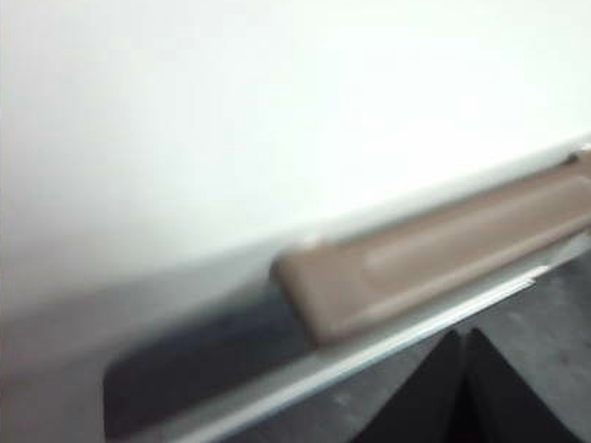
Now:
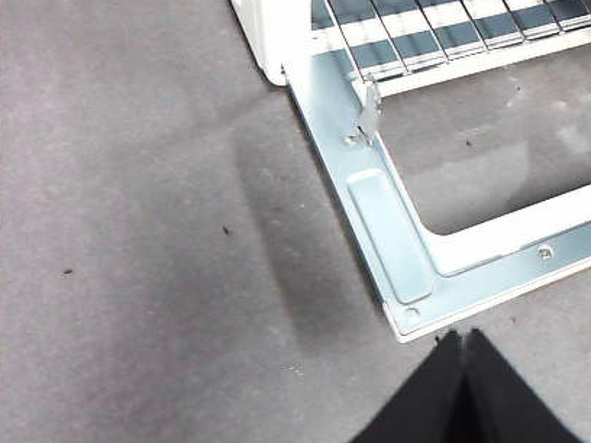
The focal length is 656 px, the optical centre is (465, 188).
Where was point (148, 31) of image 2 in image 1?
out of view
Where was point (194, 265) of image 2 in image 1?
out of view
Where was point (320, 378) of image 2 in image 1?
out of view
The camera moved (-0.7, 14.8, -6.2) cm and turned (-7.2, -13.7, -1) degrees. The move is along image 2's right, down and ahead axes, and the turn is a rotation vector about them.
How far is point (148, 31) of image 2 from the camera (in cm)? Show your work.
Same point in image 1: out of view, so can't triangulate
Estimated depth ≈ 39.4 cm
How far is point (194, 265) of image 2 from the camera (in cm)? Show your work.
Same point in image 1: out of view, so can't triangulate
Estimated depth ≈ 33.3 cm
